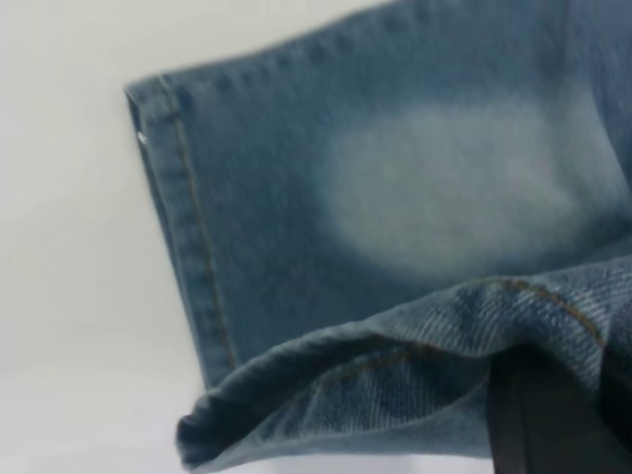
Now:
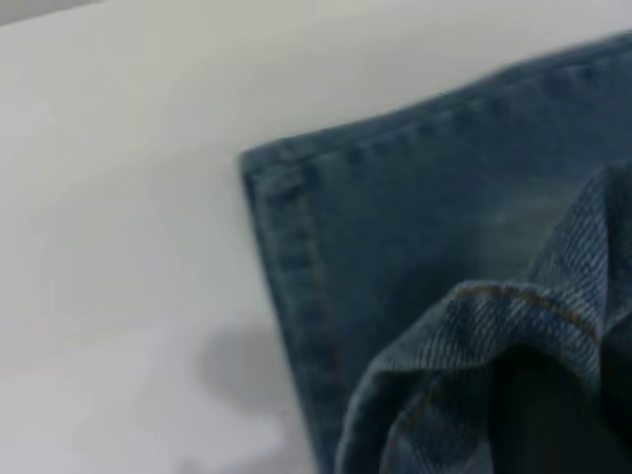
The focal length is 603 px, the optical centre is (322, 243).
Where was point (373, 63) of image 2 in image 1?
[244, 14]
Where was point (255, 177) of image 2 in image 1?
[140, 105]
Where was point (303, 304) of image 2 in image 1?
[184, 208]
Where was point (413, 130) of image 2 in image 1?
[274, 64]
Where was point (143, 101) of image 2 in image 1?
[43, 49]
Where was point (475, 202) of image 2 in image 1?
[327, 121]
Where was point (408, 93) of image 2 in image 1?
[274, 37]
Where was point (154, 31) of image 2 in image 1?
out of view
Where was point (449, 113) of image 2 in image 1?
[305, 50]
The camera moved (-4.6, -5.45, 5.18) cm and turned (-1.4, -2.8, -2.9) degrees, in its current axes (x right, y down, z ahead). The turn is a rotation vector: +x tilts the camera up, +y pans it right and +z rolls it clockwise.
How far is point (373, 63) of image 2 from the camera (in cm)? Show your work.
Match in image 1: (244, 14)
Lens distortion: small
Corrected for the turn = (244, 14) rotated by (1.4, 2.8, 2.9) degrees = (285, -5)
Parallax in x = 285 − 373 = -88 px
Pixels from centre = 285 − 322 = -37 px
Depth = (focal length × move right − pixels from centre × move ahead) ÷ parallax = (603 × (-4.6) − (-37) × 5.18) ÷ (-88) = (-2773.8 − (-191.66)) ÷ (-88) = -2582.14 ÷ (-88) = 29.3 cm
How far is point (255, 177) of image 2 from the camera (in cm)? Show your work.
Match in image 1: (140, 105)
Lens distortion: small
Corrected for the turn = (140, 105) rotated by (1.4, 2.8, 2.9) degrees = (178, 83)
Parallax in y = 83 − 177 = -94 px
Pixels from centre = 83 − 243 = -160 px
Depth = (focal length × move down − pixels from centre × move ahead) ÷ parallax = (603 × (-5.45) − (-160) × 5.18) ÷ (-94) = (-3286.35 − (-828.8)) ÷ (-94) = -2457.55 ÷ (-94) = 26.1 cm
